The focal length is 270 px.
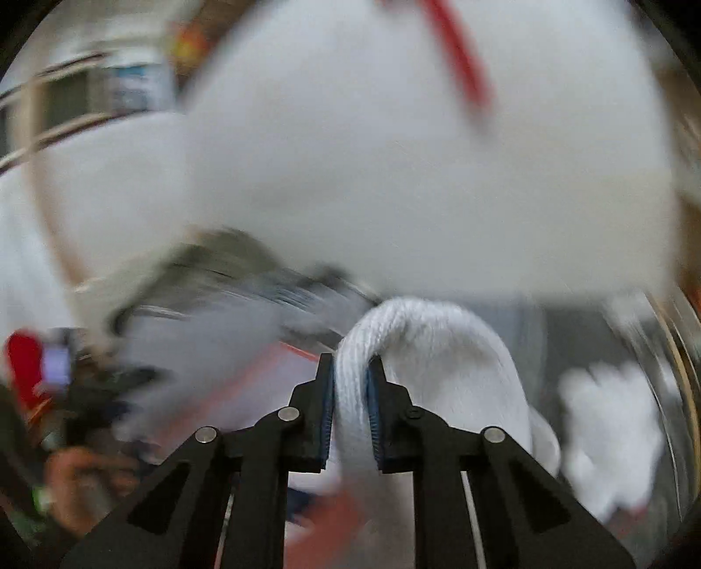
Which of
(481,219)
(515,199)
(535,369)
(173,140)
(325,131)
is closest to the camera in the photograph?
(535,369)

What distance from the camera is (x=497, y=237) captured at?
0.591 metres

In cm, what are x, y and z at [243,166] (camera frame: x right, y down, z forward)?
(-42.5, -51.2, 97.8)

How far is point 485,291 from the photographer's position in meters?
0.672

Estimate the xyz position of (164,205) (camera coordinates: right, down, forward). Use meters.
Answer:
(-1.069, -0.496, 1.266)

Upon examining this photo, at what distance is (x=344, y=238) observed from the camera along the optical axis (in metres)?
0.869

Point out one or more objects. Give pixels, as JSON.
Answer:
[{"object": "white ribbed sock", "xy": [421, 350]}]

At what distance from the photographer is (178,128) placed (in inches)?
44.84

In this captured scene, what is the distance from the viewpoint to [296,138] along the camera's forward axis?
30.85 inches

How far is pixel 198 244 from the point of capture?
54.62 inches

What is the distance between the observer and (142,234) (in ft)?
3.885

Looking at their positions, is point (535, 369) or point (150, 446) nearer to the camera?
point (150, 446)

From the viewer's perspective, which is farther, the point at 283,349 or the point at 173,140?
the point at 173,140

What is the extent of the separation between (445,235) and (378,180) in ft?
0.790

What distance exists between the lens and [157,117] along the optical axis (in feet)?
3.460

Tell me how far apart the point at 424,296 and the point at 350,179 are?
41.6cm

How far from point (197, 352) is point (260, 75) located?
0.951m

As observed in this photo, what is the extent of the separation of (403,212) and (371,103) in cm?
32.3
